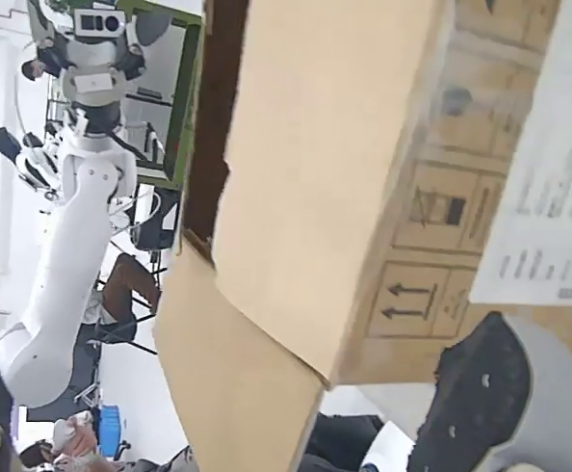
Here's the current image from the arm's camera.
[request] Find which of the point at column 298, row 10 and the point at column 570, row 25 lies farther from the camera. Answer in a sentence.
[reply] That's the point at column 298, row 10.
[request] Depth reading at the point at column 510, row 102? (Unit: centimeters) Answer in a sentence.
[reply] It's 18.5 centimeters away.
[request] How distant is the point at column 283, row 119 from the point at column 62, row 197? (Unit: centimeters) Tell me briefly.
[reply] Estimated: 44.9 centimeters.
[request] Can you tell me whether the point at column 77, row 32 or the point at column 283, row 119 is closer to the camera? Tell me briefly.
[reply] The point at column 283, row 119.
[request] How far into the scene is the point at column 62, row 197, counting from the camera? (Unit: centimeters) Answer in a sentence.
[reply] Its depth is about 57.9 centimeters.
